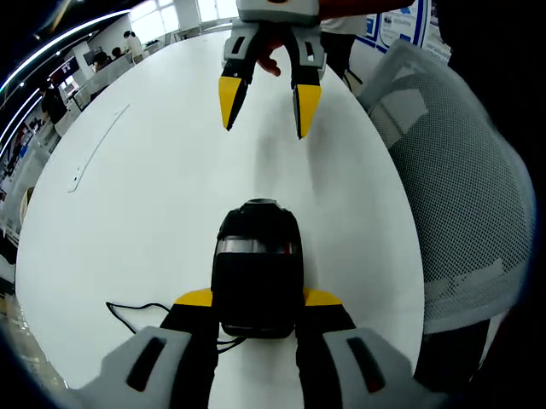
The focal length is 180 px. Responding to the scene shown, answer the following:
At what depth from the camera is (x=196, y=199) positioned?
0.187 meters

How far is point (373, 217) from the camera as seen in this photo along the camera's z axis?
0.172 meters

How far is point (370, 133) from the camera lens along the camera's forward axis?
0.235 metres

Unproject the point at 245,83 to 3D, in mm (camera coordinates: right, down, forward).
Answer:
(-18, -118, 138)

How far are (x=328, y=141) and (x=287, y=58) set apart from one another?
41.7 centimetres

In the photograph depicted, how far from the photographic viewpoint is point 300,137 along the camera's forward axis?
14.3 centimetres

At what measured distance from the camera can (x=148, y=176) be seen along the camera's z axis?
208 millimetres

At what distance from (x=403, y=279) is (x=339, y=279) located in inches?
3.21

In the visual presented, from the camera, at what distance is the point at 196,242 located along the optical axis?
166 millimetres

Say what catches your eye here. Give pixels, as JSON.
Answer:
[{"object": "grey mesh chair", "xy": [455, 187]}, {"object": "black tape measure", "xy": [256, 265]}]

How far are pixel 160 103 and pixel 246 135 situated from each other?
263 mm

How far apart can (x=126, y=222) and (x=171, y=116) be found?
0.213 metres

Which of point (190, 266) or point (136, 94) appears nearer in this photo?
point (190, 266)

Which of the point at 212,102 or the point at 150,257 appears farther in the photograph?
the point at 212,102

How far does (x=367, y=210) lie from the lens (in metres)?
0.176

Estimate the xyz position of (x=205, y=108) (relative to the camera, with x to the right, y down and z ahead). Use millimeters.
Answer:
(-106, -179, 273)

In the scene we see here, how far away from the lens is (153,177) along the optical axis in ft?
0.676

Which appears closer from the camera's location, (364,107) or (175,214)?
(175,214)
